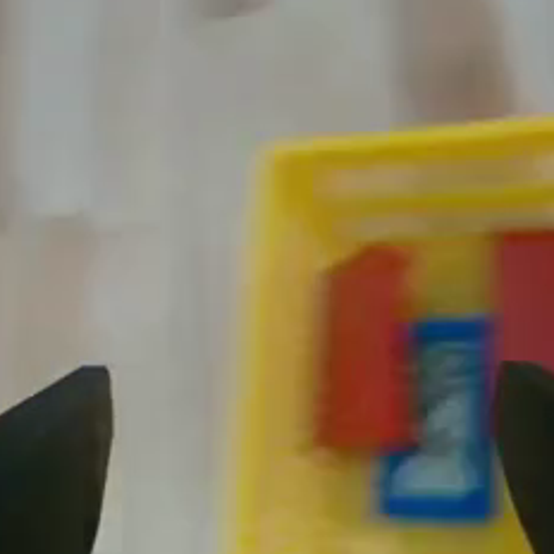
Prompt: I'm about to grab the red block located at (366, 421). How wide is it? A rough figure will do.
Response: Approx. 1 inch.

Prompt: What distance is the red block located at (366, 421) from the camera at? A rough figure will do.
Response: Approx. 9 inches.

